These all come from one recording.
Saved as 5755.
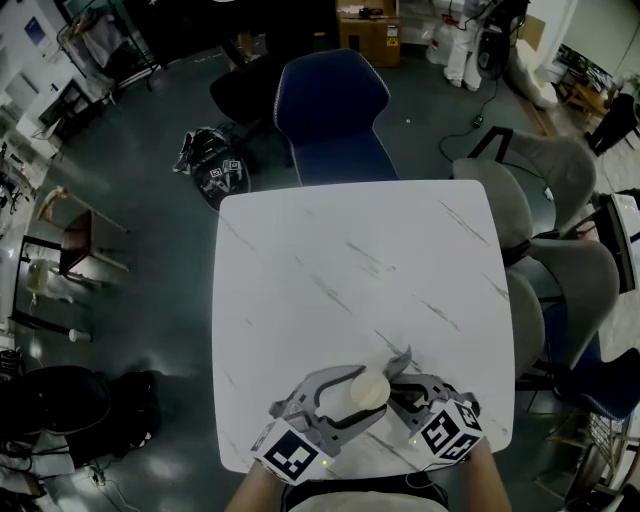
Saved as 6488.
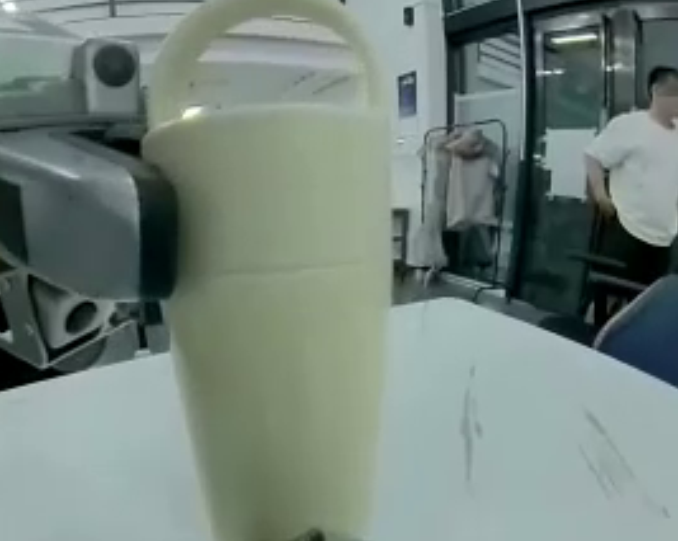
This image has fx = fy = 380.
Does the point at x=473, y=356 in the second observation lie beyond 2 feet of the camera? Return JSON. {"value": false}
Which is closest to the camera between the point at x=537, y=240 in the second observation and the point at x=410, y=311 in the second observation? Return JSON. {"value": "point at x=410, y=311 in the second observation"}
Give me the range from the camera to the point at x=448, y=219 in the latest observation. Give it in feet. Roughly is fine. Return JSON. {"value_ft": 12}
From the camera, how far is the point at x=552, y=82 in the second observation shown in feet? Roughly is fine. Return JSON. {"value_ft": 10}
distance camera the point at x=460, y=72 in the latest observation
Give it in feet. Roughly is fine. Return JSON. {"value_ft": 13}
